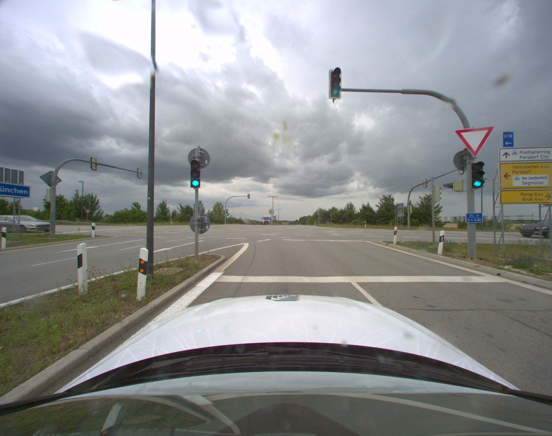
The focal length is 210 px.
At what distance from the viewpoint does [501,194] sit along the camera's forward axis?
849 cm

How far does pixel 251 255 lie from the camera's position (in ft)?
27.2

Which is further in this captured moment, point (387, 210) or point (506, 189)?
point (387, 210)

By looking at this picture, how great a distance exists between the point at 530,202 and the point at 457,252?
339 centimetres

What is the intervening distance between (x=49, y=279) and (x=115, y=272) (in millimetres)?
1425

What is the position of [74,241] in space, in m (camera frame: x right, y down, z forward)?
(-12.26, 1.45, 12.31)

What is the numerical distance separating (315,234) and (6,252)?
18.1 m

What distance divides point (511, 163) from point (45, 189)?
993 inches

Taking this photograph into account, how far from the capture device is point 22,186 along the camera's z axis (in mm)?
12572

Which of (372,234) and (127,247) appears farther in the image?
(372,234)

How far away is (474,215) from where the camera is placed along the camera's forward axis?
290 inches

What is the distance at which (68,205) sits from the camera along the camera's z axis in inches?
1542

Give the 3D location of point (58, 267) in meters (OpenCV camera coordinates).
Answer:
(-7.00, 1.57, 6.52)

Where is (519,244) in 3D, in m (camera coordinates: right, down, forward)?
(13.24, 1.51, 11.41)

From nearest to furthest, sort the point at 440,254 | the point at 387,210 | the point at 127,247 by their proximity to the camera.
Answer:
the point at 440,254 < the point at 127,247 < the point at 387,210

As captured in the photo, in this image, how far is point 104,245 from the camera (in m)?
11.2

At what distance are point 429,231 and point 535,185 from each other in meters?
17.0

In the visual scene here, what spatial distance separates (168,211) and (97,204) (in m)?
12.0

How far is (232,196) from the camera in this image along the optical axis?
146ft

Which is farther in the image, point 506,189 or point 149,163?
point 506,189

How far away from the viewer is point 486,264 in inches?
248

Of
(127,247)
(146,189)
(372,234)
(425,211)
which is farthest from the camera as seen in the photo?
(425,211)

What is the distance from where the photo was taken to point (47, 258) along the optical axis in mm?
7987
